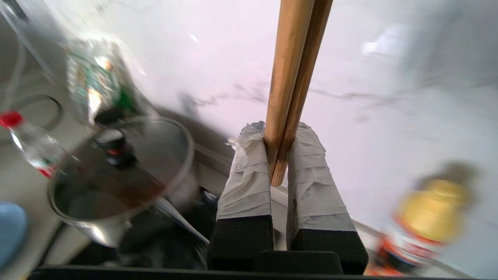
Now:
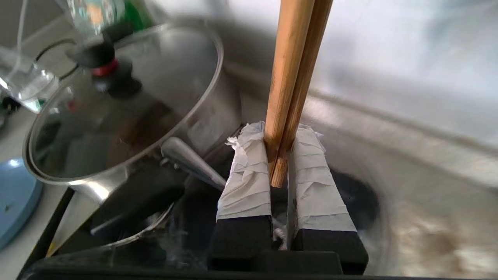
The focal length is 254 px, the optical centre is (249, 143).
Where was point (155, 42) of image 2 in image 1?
[142, 127]
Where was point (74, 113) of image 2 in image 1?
[81, 175]
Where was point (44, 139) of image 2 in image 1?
[59, 194]
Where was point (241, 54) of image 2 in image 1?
[202, 139]
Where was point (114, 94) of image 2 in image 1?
[118, 167]
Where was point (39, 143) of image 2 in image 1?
[57, 196]
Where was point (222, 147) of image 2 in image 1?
[187, 205]
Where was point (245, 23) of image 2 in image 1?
[207, 124]
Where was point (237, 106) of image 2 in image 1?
[198, 177]
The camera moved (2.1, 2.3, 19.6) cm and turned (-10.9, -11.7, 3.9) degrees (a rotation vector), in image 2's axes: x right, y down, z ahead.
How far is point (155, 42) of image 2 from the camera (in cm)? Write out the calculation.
Same point in image 1: (142, 127)
Lens distortion: small
Corrected for the turn = (142, 127) rotated by (10.9, 11.7, -3.9) degrees = (195, 85)
Parallax in y = 85 - 42 = 43 px
Pixels from centre = 85 - 143 = -58 px
Depth = (focal length * move down - pixels from centre * move ahead) / parallax = (254 * 2.3 - (-58) * 19.6) / 43 = (584.2 - (-1136.8)) / 43 = 1721 / 43 = 40.0 cm
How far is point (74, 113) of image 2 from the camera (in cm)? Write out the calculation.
Same point in image 1: (81, 175)
Lens distortion: small
Corrected for the turn = (81, 175) rotated by (10.9, 11.7, -3.9) degrees = (149, 134)
Parallax in x = 149 - 74 = 75 px
Pixels from centre = 149 - 249 = -100 px
Depth = (focal length * move right - pixels from centre * move ahead) / parallax = (254 * 2.1 - (-100) * 19.6) / 75 = (533.4 - (-1960)) / 75 = 2493.4 / 75 = 33.2 cm
